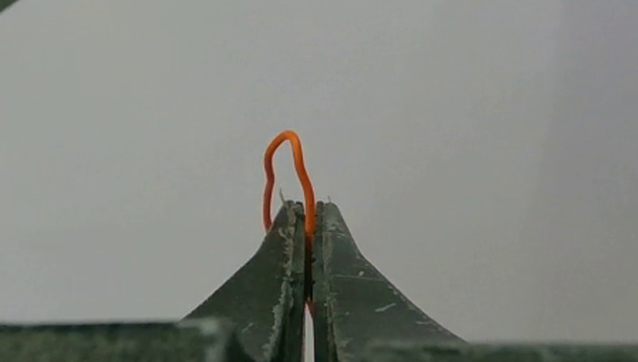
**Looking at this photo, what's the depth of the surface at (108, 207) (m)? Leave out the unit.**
0.640

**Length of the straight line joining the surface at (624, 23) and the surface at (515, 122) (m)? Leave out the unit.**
0.183

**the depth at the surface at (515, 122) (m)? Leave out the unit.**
0.706

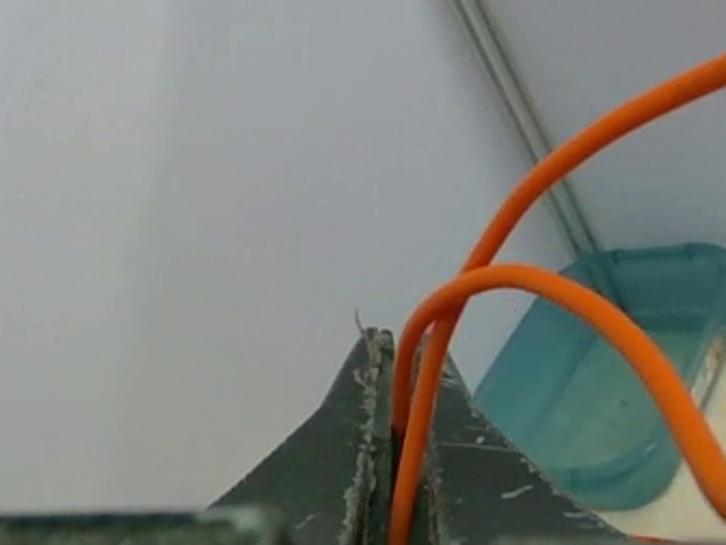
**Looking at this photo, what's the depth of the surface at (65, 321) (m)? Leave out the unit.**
0.737

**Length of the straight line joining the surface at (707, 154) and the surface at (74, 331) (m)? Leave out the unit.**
0.675

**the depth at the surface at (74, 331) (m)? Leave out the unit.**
0.743

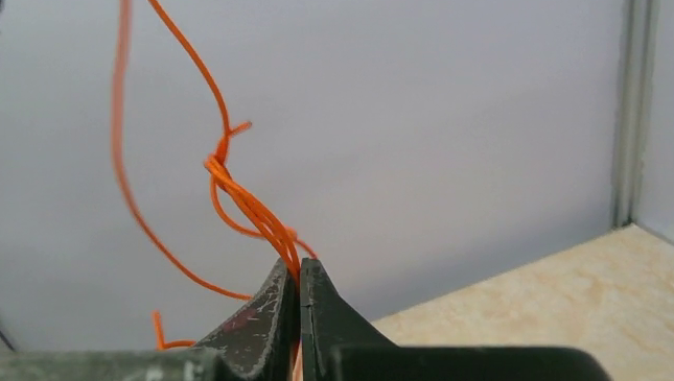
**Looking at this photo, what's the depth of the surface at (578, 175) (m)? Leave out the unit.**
0.780

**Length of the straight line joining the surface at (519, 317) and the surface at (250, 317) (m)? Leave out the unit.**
0.658

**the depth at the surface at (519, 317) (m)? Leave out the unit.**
0.664

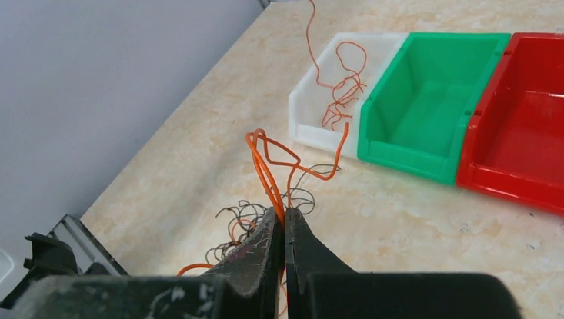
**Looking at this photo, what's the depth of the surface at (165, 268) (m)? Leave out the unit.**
0.499

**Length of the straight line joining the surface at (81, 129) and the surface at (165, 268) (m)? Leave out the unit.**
0.383

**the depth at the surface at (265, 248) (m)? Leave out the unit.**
0.094

